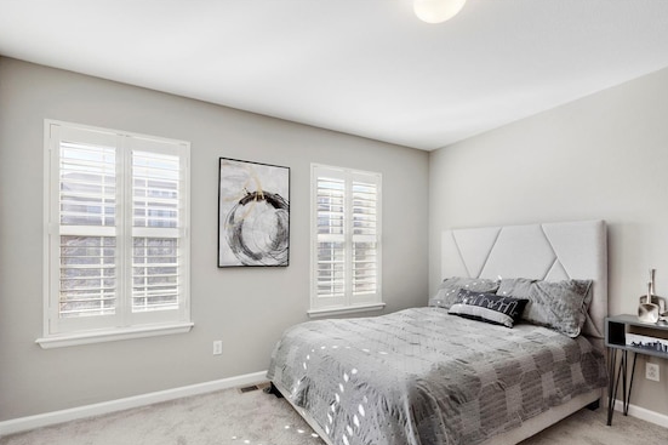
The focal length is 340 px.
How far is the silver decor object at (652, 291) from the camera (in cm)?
245.3
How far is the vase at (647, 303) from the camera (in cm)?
232.8
